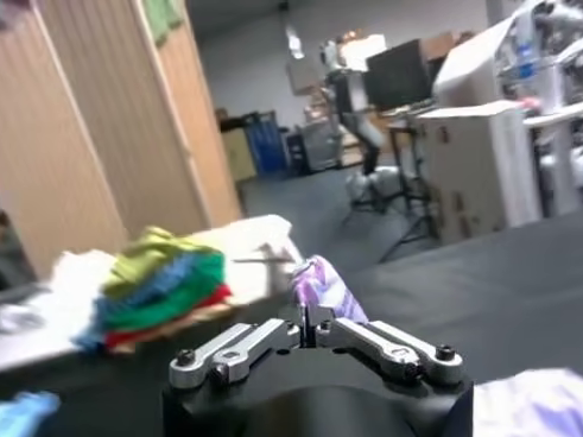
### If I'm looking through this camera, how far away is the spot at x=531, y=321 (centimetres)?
48.8

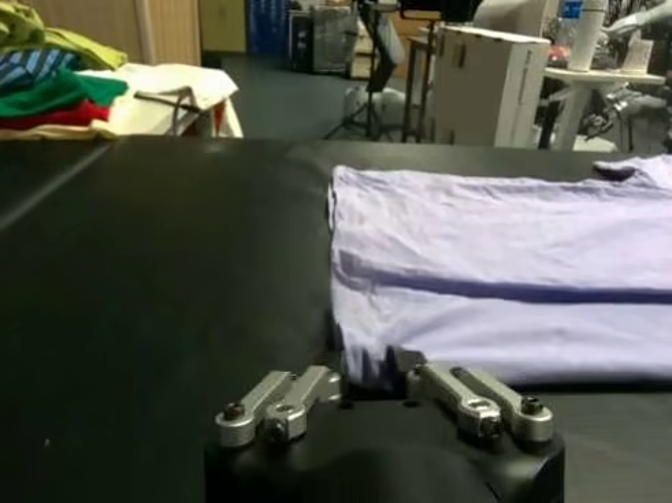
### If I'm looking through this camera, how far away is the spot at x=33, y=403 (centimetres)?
21.4

